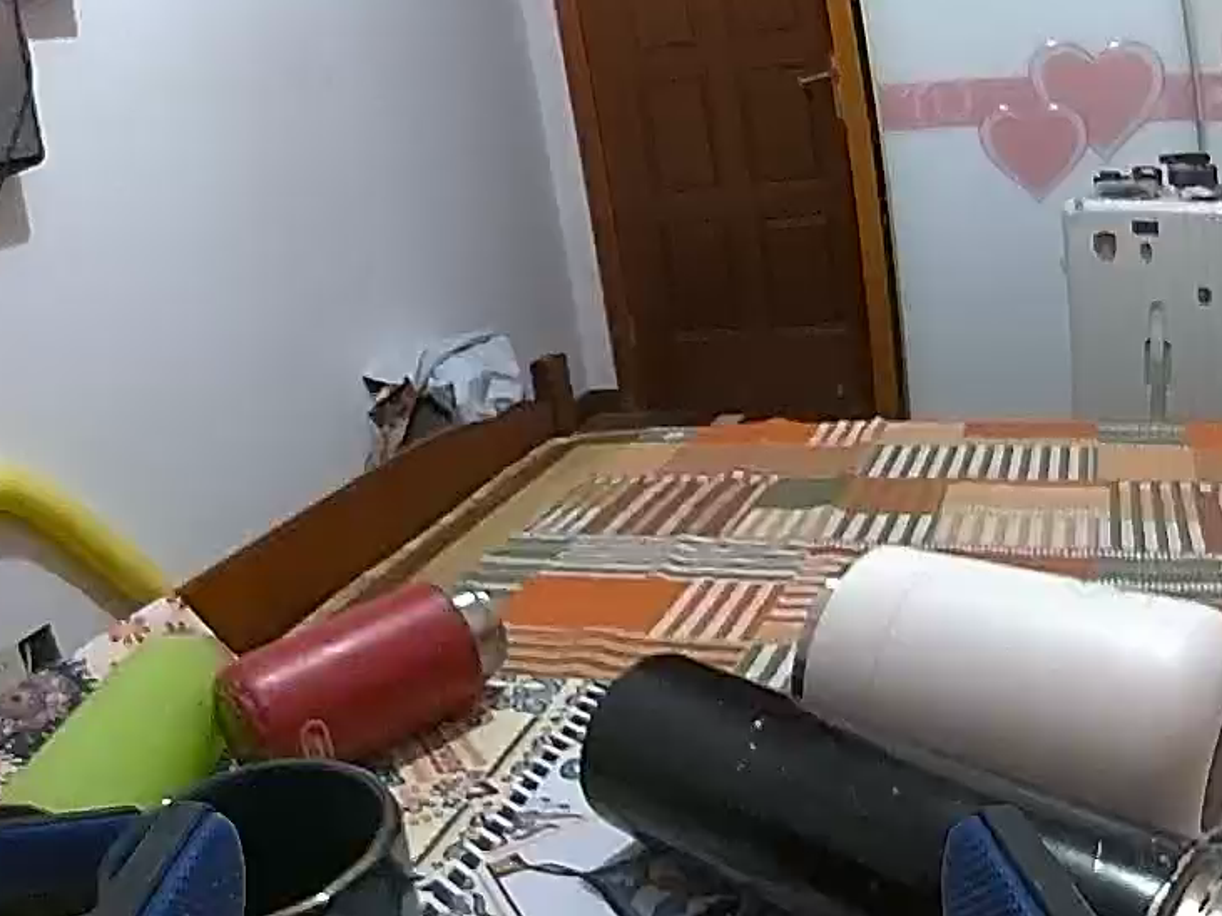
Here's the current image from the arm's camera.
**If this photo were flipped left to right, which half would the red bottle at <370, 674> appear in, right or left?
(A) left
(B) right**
B

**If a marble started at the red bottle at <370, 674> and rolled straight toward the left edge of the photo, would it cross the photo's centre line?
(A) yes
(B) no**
B

